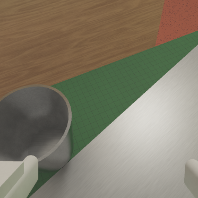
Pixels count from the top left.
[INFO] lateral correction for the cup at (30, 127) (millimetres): left: 100
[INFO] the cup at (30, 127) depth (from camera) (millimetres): 250
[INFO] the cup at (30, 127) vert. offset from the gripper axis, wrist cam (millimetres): up: 2
